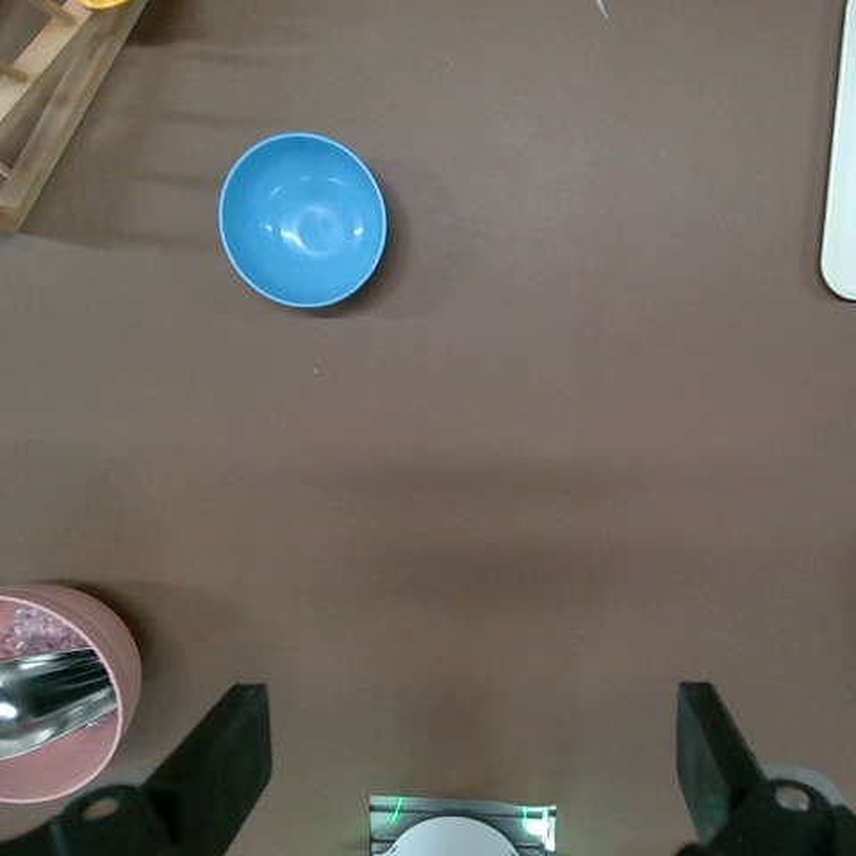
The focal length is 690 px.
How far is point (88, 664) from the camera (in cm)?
62.9
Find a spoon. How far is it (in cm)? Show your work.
Position in the image: (11, 705)
Edges: (19, 657), (34, 748)
Span in the image = sqrt((34 - 19)^2 + (748 - 657)^2) = 92 px
Actual span ≈ 8.4 cm
Distance from the camera = focal length * actual span / span in the image = 690 * 8.4 / 92 = 63.0 cm
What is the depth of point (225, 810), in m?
0.129
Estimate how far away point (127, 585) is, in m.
0.661
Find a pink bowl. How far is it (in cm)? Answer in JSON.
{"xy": [47, 774], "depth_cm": 62.0}
